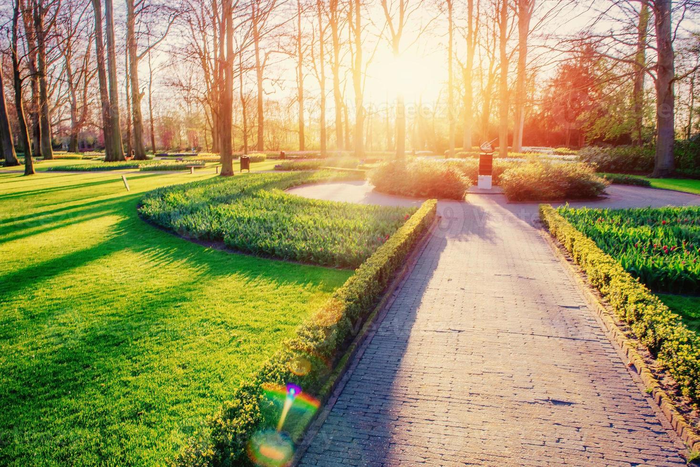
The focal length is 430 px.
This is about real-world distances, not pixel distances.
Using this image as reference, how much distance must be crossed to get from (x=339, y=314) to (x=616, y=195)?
13.4 meters

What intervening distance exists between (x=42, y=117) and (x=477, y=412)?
134 feet

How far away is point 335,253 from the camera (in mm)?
7281

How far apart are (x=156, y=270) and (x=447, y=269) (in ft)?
16.0

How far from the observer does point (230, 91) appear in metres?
18.5

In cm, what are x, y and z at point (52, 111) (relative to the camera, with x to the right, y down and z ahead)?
(-2685, -1104, 3853)

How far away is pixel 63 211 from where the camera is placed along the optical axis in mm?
12117

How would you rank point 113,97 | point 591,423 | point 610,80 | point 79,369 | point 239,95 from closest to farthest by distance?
point 591,423
point 79,369
point 610,80
point 113,97
point 239,95

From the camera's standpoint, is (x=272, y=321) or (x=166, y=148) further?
(x=166, y=148)

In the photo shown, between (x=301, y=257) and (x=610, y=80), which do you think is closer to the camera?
(x=301, y=257)

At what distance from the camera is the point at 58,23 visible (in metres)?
21.4

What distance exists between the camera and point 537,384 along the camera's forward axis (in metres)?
3.82

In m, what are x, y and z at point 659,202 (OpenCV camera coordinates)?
(9.08, -0.90, 12.51)

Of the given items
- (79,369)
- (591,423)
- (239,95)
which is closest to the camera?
(591,423)

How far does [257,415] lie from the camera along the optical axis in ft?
9.55

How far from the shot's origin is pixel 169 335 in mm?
4703

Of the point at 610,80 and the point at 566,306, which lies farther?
the point at 610,80

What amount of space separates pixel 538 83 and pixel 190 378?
17931 millimetres

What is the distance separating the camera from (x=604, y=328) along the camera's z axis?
4.96 meters

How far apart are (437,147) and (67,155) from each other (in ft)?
111

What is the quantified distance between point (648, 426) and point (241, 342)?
370cm

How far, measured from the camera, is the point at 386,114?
58.0 meters

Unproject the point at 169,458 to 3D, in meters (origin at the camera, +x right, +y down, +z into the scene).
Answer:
(-1.17, 1.47, 2.78)
